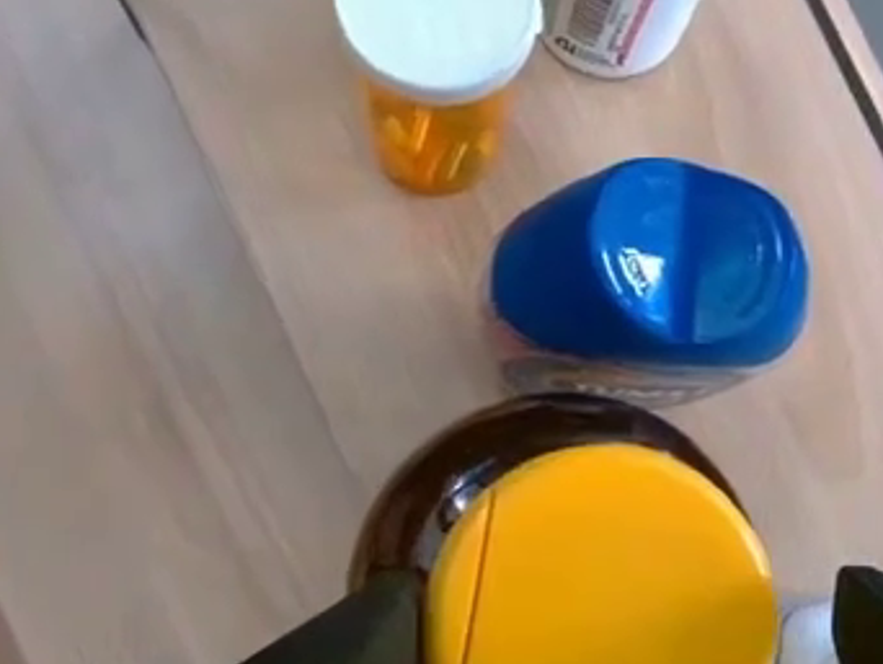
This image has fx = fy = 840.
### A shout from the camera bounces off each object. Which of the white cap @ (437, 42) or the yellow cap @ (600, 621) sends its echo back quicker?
the yellow cap

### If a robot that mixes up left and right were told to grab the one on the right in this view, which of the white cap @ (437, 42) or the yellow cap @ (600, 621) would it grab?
the white cap

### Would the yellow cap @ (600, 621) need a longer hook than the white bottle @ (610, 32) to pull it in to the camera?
no

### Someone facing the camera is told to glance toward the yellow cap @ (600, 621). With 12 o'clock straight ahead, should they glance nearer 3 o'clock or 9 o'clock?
9 o'clock

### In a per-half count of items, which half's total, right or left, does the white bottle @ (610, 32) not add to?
left

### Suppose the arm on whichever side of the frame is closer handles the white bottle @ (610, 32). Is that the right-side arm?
yes

